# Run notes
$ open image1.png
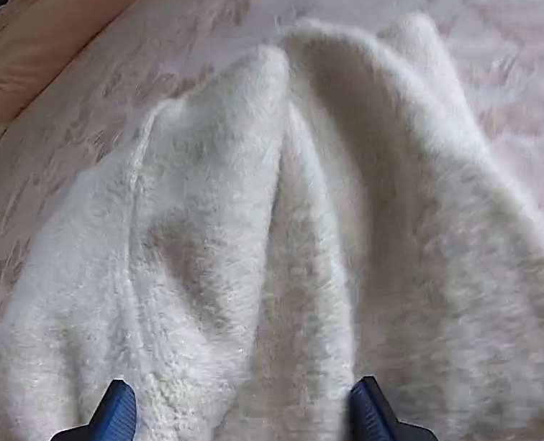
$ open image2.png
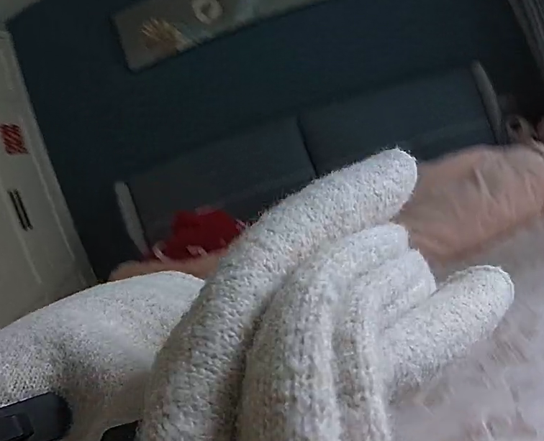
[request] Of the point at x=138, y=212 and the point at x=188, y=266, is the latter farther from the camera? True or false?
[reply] false
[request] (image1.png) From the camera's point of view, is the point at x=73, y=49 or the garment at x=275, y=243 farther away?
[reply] the point at x=73, y=49
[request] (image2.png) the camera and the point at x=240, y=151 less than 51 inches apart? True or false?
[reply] false
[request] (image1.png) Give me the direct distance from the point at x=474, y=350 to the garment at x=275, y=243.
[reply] roughly 2.7 inches
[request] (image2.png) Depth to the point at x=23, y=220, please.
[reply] roughly 73.3 inches
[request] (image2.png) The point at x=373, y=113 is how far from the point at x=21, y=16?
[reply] roughly 79.3 inches
